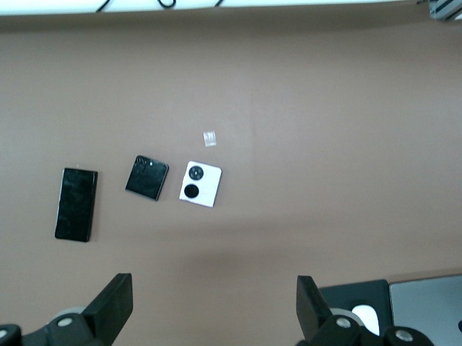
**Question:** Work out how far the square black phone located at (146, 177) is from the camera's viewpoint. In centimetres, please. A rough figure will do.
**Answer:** 60 centimetres

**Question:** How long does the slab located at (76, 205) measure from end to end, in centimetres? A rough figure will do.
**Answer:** 16 centimetres

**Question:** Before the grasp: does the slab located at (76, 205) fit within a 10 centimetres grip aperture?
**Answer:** yep

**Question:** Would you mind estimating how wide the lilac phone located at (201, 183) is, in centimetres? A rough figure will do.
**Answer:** 8 centimetres

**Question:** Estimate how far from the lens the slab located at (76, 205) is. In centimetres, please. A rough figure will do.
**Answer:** 60 centimetres

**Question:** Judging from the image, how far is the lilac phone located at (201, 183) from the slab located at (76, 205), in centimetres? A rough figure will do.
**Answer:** 28 centimetres

